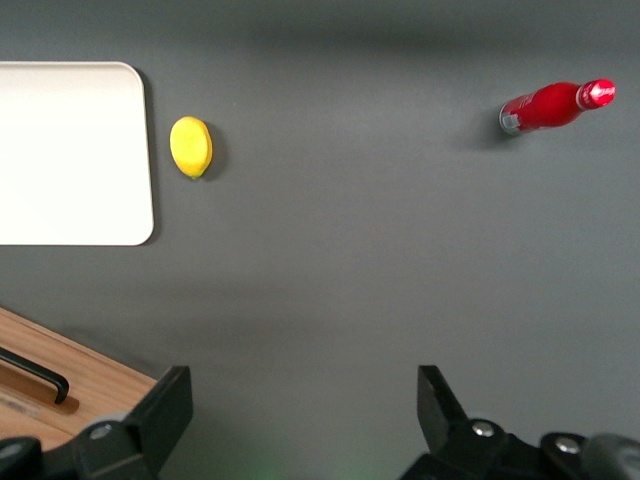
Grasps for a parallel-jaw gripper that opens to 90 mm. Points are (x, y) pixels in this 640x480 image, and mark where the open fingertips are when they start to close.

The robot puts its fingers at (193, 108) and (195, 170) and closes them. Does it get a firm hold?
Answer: No

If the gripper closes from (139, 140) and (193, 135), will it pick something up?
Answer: No

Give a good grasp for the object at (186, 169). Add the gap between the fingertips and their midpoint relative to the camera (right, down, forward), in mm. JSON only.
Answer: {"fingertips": [[170, 128], [220, 164]], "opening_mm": 89, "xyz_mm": [-192, -139, 570]}

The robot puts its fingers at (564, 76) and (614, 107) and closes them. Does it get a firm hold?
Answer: Yes

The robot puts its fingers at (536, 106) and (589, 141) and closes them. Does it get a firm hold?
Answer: No

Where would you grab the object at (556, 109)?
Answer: [[580, 75], [582, 121]]

